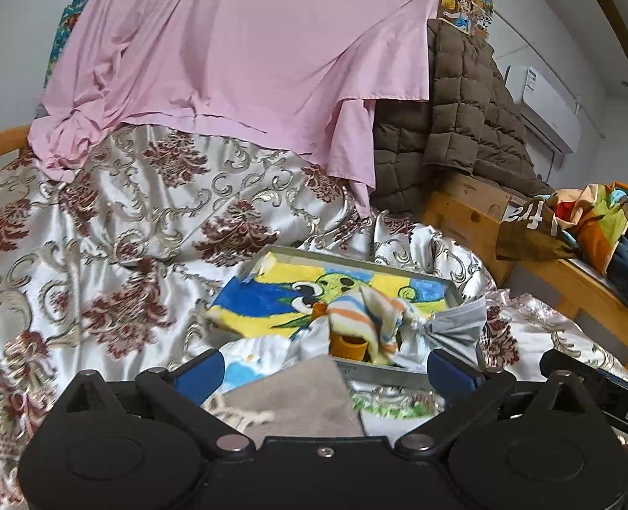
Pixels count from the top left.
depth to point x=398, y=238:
683 millimetres
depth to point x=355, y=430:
208 millimetres
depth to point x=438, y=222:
801 millimetres
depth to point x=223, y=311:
376 millimetres
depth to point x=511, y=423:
56 millimetres
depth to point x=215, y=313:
368 millimetres
